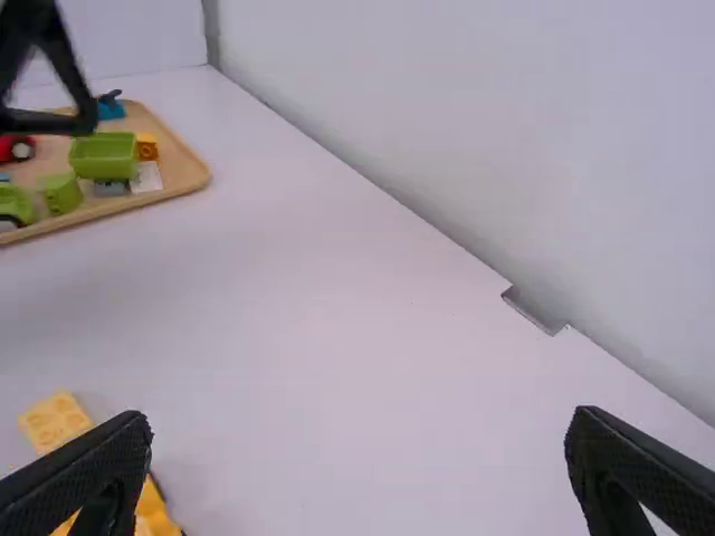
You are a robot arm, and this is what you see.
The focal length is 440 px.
**Question:** Robot self-check: advance 9 centimetres in gripper direction; still short of the yellow block located at 56,419? (yes/no)
**Answer:** Yes

**Question:** In the left-right direction, how far is the yellow block located at 56,419 from the fingers? I need it in cm. Roughly is fine. Number only. Positive means right.
**Answer:** -20

